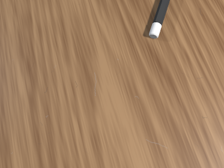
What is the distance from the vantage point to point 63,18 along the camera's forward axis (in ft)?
0.938

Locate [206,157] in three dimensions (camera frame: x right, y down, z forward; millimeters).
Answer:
(79, 61, 234)

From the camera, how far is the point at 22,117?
25.3cm

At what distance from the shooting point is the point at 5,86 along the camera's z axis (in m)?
0.264

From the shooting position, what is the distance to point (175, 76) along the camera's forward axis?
0.259m

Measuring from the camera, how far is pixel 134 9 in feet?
0.936

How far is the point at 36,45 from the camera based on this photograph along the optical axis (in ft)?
0.910

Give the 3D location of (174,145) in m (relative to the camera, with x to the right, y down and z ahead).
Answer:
(0.053, 0.053, 0.239)

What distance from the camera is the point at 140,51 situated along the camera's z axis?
0.269 meters

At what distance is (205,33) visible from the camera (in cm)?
27.2

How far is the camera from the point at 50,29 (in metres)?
0.282
